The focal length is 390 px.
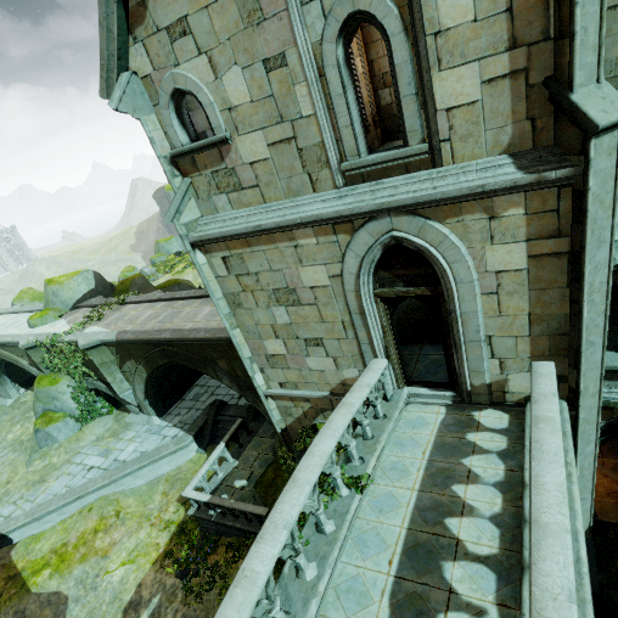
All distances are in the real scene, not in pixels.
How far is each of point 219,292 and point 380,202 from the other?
468 cm

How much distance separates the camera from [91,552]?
1547 centimetres

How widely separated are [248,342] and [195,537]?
8933mm

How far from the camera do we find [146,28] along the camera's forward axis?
23.5 ft

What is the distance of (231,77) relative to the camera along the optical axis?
22.7 ft

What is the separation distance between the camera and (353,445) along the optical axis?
21.8 ft

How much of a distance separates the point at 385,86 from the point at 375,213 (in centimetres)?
904

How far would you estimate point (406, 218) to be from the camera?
6543mm

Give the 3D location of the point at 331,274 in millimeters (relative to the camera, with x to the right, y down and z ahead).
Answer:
(485, -681, 7881)

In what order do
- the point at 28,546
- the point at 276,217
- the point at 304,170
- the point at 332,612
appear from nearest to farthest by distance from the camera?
the point at 332,612 < the point at 304,170 < the point at 276,217 < the point at 28,546

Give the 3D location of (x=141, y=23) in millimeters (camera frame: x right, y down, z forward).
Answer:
(-2804, -4832, 7147)

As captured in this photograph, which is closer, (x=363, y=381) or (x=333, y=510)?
(x=333, y=510)

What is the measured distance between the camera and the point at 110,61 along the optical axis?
24.5 feet

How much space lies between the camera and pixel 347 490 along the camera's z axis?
6.32 meters

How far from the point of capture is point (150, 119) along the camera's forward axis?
26.2ft

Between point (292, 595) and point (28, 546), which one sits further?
point (28, 546)

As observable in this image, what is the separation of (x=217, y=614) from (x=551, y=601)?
338cm

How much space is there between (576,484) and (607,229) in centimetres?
377

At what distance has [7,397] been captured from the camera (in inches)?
1082

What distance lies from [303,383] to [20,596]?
14.3 metres

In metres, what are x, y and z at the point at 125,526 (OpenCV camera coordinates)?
(-7.37, 8.87, 16.04)

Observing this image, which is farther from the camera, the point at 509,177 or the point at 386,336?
the point at 386,336

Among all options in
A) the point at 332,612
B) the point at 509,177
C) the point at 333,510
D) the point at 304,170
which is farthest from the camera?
the point at 304,170
